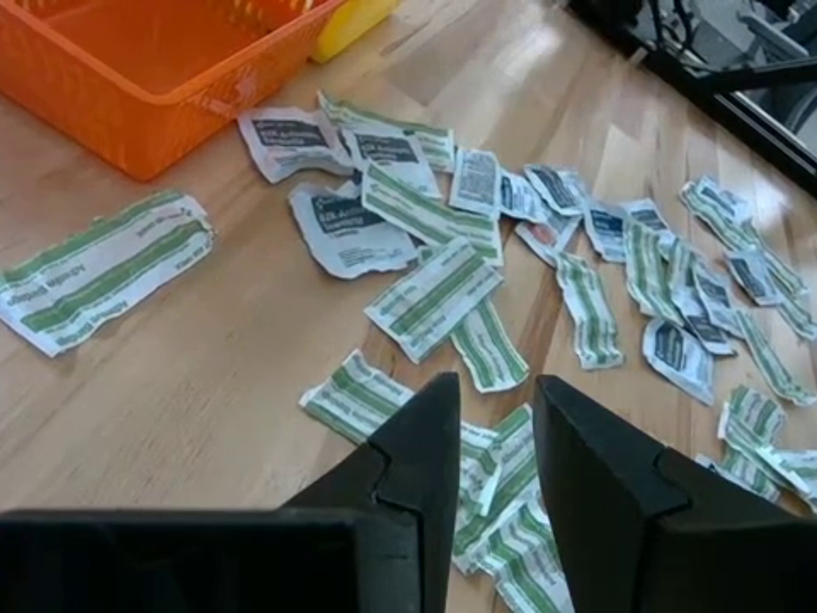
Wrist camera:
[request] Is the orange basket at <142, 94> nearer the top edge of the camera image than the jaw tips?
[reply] yes
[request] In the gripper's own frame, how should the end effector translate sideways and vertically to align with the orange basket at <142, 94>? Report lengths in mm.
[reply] left 113, up 61
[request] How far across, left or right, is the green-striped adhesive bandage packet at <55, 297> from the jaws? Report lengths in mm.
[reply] left 148
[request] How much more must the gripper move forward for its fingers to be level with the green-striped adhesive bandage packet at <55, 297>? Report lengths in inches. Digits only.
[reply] 3.4
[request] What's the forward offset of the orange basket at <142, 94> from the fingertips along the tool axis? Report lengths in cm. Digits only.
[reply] 10.2
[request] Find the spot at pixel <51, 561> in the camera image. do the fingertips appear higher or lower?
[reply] higher
